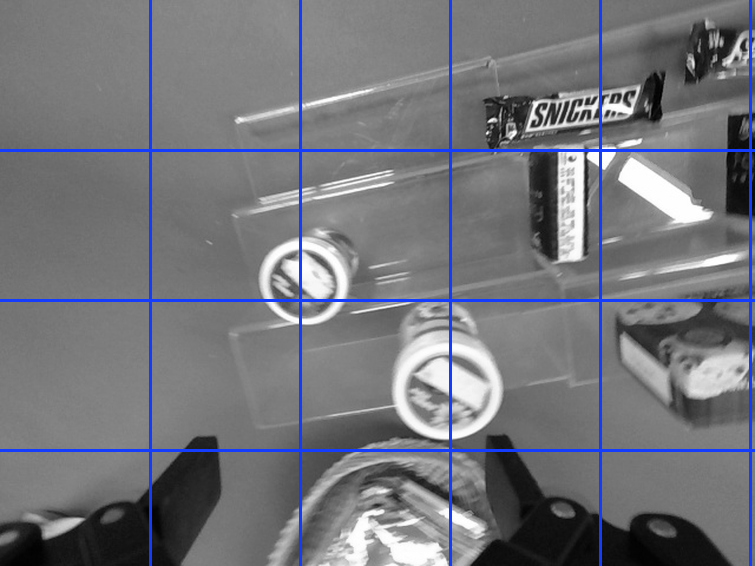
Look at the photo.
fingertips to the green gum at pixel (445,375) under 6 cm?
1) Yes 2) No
2) No
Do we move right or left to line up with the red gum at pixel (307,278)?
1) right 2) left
2) left
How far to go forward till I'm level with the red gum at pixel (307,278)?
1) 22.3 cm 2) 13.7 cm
2) 13.7 cm
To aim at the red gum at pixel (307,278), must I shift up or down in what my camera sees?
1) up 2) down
1) up
